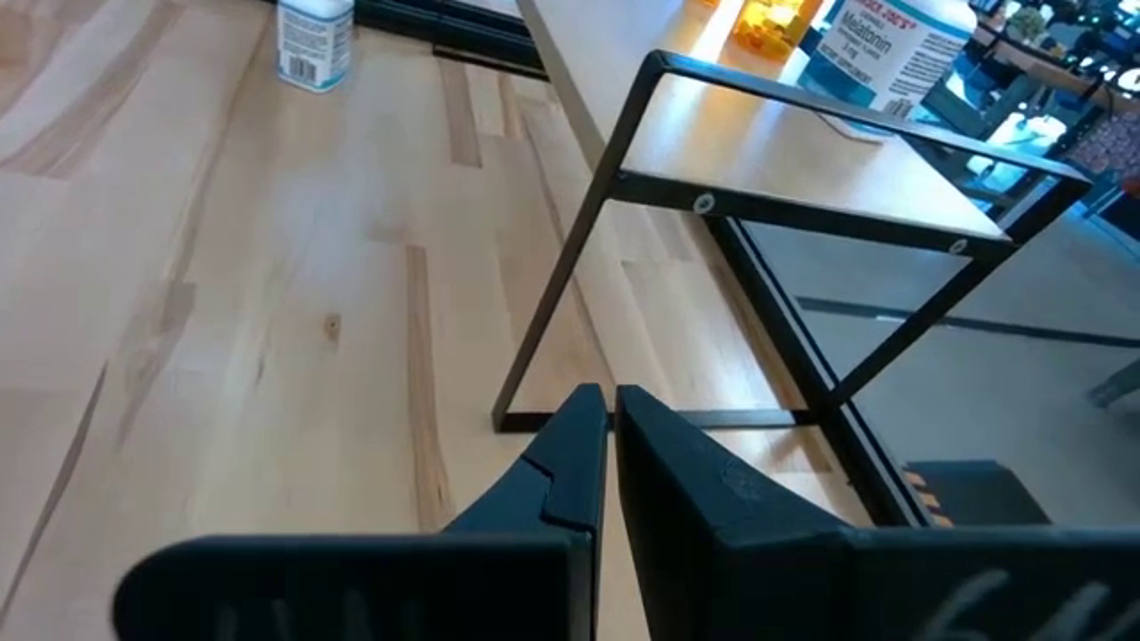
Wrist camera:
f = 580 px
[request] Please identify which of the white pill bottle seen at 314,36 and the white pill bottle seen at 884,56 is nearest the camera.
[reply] the white pill bottle seen at 884,56
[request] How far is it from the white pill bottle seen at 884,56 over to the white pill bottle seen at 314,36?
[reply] 347 mm
